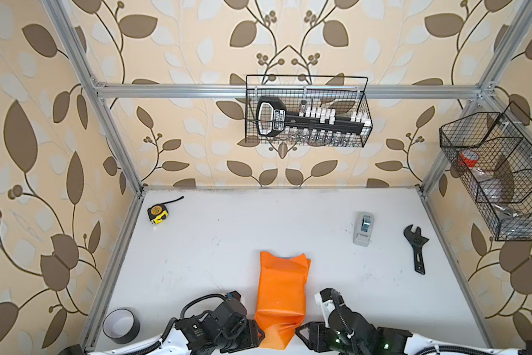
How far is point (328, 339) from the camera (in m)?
0.707
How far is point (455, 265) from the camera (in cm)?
105.5
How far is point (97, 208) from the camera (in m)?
0.994
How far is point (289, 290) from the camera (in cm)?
87.3
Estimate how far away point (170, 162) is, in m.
1.160
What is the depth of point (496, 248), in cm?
89.5
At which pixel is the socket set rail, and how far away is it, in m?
(273, 120), 0.861 m
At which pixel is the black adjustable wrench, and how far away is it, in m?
(416, 238), 1.058 m
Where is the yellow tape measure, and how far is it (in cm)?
(156, 213), 110.3 cm
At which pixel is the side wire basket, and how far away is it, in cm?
(505, 163), 81.6 cm
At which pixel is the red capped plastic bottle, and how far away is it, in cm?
(469, 157), 89.0 cm
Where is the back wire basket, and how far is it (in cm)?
(280, 110), 83.2 cm
